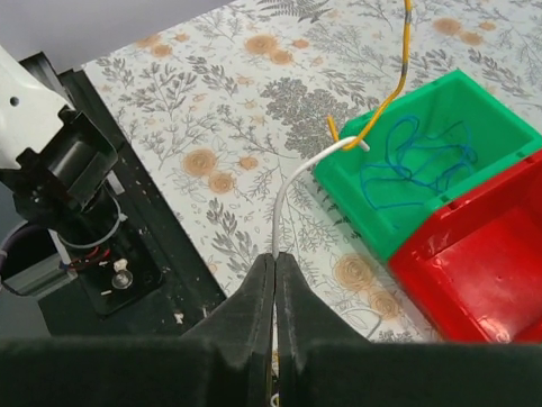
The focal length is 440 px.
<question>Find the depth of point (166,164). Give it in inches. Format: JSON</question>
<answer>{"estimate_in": 20.0}</answer>
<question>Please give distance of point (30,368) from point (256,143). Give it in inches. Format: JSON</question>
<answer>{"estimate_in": 19.4}</answer>
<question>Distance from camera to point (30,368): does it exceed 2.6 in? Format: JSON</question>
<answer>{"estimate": false}</answer>
